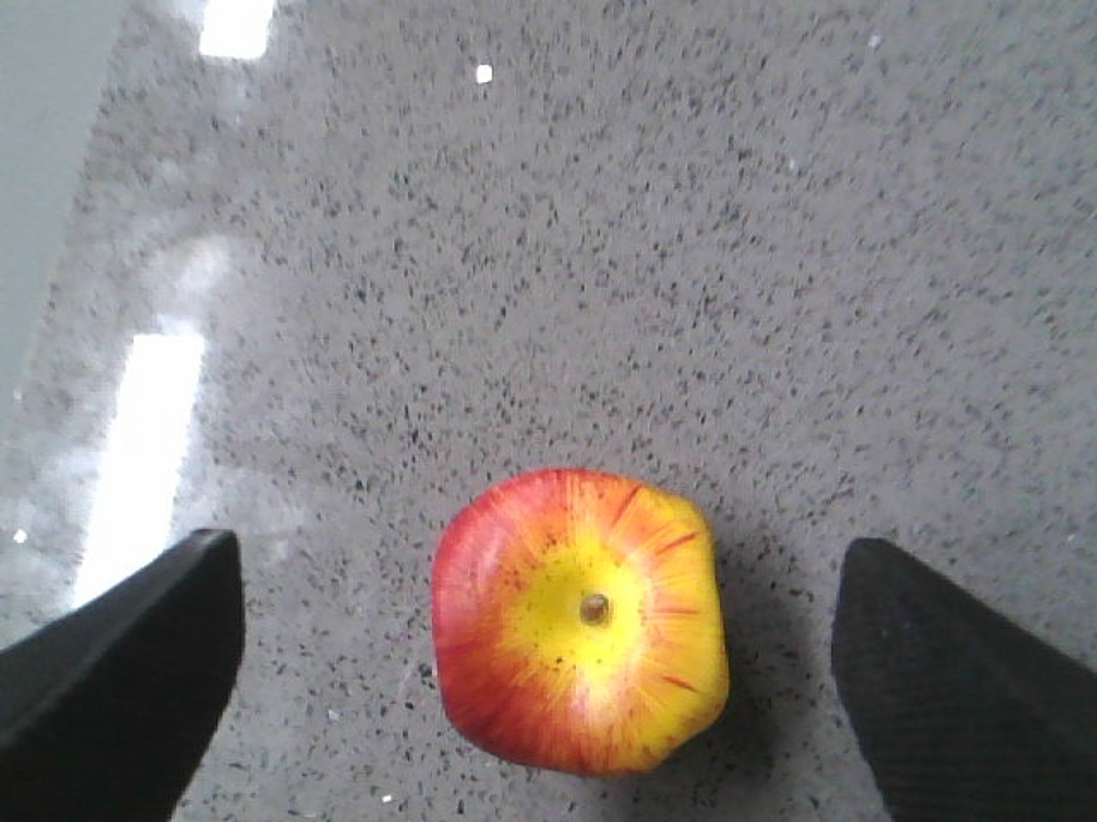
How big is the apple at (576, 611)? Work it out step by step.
Physical size ≈ 6.0 cm
Endpoints: (562, 467), (593, 774)
Apparent size = √((593 - 562)² + (774 - 467)²) = 309 px
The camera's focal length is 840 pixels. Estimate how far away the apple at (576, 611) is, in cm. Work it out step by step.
Distance = focal length · physical size / apparent size = 840 · 6.0 / 309 = 16.3 cm
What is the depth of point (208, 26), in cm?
29.2
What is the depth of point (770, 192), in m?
0.27
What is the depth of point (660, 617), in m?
0.17
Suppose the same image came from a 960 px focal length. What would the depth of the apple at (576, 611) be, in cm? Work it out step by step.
Distance = focal length · physical size / apparent size = 960 · 6.0 / 309 = 18.6 cm
